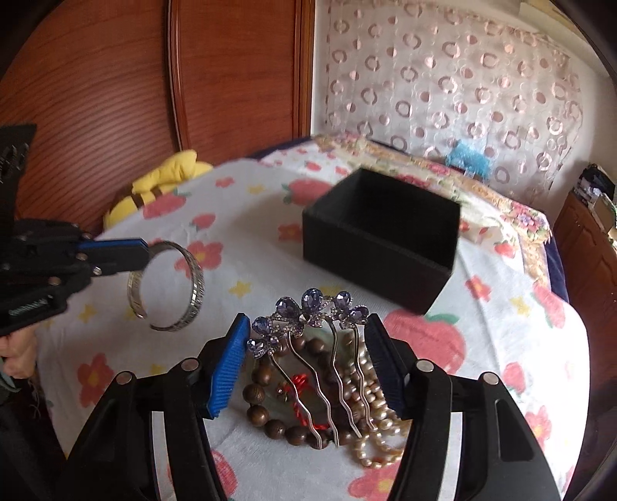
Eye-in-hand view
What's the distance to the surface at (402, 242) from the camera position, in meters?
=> 0.247
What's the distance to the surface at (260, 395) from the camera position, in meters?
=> 0.123
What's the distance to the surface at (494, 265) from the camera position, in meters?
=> 0.229
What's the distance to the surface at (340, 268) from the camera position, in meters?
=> 0.207
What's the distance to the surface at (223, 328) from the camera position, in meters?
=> 0.176
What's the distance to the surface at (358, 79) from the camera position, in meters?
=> 1.579
